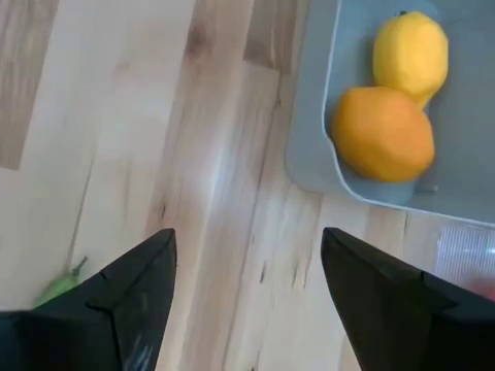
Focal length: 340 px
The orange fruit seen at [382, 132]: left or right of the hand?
Right
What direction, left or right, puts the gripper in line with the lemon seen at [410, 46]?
Right
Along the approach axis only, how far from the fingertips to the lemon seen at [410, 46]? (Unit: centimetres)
16.0 cm
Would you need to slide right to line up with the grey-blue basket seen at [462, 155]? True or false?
True
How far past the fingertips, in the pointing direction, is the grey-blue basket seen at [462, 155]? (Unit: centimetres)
15.0 cm
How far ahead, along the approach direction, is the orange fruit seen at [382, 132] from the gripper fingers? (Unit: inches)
4.8 in
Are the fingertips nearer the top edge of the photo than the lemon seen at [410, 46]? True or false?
False
